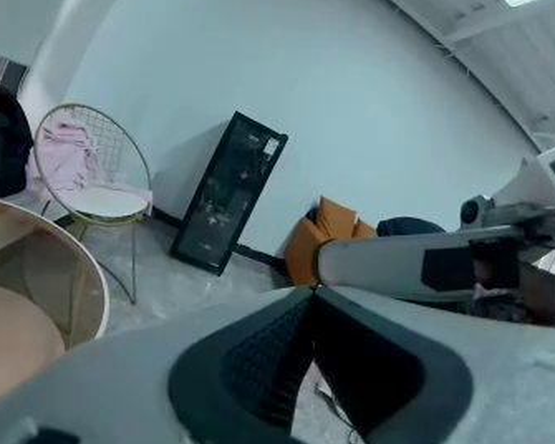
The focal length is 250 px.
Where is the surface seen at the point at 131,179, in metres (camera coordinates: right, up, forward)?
(-0.742, 0.186, 1.188)

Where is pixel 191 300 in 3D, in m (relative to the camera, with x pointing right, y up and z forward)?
(-0.484, -0.451, 1.417)

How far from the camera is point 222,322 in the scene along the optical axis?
0.087 m

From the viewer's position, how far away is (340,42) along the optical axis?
172.1 centimetres

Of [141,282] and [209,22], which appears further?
[209,22]

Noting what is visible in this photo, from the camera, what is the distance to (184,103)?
5.671ft

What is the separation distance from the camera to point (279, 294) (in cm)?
10.8

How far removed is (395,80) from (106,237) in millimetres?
2617

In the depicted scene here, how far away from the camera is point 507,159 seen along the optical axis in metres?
2.424

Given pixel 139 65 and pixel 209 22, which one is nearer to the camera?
pixel 139 65

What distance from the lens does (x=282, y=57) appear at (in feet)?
5.600

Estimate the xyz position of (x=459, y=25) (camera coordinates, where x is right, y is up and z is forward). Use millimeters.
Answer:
(1690, 1767, 1474)

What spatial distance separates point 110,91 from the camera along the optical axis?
3.451 ft

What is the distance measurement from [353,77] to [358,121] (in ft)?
1.330

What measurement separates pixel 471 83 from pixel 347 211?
2.111 m

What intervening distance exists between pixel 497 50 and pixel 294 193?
262.2 centimetres

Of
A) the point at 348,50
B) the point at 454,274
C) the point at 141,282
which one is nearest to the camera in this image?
the point at 454,274

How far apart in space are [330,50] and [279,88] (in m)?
0.578

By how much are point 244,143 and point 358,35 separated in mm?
1466

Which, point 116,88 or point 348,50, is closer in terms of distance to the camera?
point 116,88

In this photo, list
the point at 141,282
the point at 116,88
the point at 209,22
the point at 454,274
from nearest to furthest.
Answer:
the point at 454,274
the point at 116,88
the point at 141,282
the point at 209,22

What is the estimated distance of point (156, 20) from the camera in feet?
3.332

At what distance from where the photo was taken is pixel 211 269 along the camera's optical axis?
1.784 meters
